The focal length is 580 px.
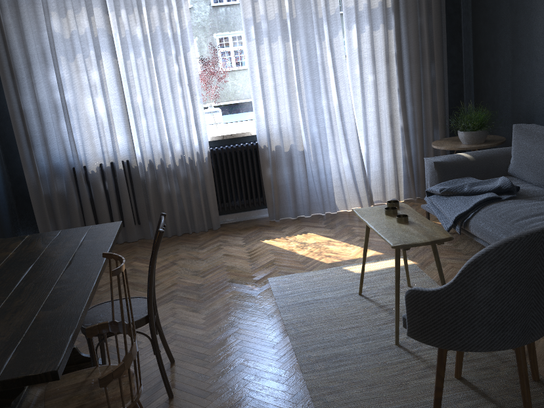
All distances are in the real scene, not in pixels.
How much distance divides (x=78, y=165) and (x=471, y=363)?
3.71 m

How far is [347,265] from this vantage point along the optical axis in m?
4.09

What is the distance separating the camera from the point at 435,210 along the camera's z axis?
4105mm

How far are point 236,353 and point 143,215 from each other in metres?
2.51

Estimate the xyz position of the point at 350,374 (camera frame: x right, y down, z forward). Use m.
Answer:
(0.37, 0.80, 2.72)

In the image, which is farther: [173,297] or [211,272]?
[211,272]

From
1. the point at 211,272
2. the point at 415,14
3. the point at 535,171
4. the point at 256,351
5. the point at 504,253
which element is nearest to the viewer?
the point at 504,253

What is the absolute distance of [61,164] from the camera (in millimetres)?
5084

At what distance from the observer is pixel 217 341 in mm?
3220

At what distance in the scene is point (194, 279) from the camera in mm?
4199

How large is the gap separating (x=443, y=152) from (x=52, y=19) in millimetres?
3628

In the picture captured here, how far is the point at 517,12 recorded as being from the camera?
4524mm

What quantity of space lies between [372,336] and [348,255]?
129 cm

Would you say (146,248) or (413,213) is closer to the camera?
(413,213)

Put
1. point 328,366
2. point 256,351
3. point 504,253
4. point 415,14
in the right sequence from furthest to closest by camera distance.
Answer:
point 415,14, point 256,351, point 328,366, point 504,253

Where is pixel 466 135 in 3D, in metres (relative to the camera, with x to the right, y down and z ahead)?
(1.56, -0.55, 4.65)

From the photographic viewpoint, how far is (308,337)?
3.13 metres

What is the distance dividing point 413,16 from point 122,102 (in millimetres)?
2653

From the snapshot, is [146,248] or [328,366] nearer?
[328,366]

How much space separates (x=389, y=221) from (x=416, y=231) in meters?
0.24

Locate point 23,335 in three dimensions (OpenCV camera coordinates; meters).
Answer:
(-0.79, 0.42, 1.85)

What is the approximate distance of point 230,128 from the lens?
557 centimetres

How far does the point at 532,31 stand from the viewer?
436cm
